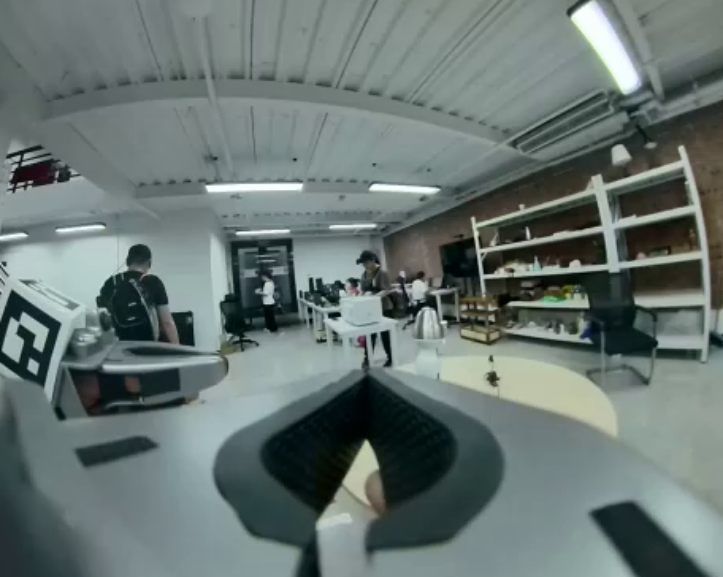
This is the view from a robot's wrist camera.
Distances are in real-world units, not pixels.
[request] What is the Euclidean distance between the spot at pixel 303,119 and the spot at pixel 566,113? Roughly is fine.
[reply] about 2.8 m
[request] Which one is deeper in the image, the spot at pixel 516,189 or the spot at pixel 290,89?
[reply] the spot at pixel 516,189
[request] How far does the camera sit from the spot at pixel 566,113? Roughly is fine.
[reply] about 1.6 m
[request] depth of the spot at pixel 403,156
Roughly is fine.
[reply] about 2.9 m
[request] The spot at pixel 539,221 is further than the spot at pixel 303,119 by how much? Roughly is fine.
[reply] about 0.9 m
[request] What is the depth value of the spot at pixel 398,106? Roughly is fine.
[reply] about 1.8 m
